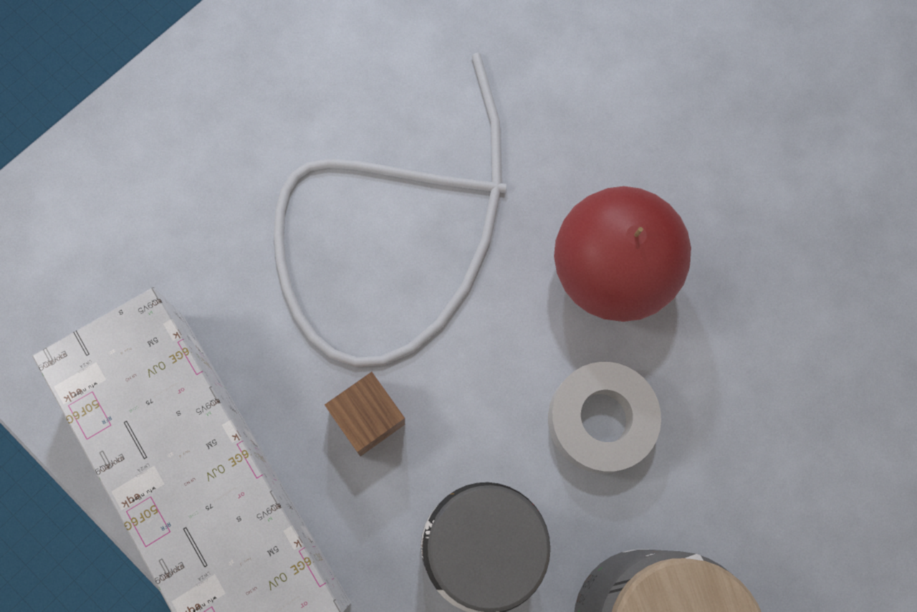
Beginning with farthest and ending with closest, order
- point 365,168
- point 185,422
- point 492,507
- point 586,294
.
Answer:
point 365,168
point 586,294
point 185,422
point 492,507

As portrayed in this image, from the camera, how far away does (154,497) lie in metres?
0.490

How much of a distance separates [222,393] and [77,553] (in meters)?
0.893

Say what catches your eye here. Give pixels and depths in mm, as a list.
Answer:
- jar [486, 547]: 459 mm

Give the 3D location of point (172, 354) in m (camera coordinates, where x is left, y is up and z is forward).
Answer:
(0.156, -0.026, 0.509)

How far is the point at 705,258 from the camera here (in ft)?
2.011

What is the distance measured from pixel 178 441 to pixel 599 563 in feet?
0.834

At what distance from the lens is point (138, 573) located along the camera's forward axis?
128.8cm

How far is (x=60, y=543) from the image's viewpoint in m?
1.292

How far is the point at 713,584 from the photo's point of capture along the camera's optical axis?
46.4cm

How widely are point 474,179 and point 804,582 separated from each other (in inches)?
12.79

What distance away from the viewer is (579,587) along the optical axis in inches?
22.02

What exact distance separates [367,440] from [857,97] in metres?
0.411

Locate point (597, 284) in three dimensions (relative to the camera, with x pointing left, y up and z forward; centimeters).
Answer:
(-8.1, 1.2, 54.0)

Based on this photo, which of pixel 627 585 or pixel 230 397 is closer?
pixel 627 585

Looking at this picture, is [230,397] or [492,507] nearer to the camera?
[492,507]

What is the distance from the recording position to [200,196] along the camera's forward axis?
606 millimetres

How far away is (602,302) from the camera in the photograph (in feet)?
1.793
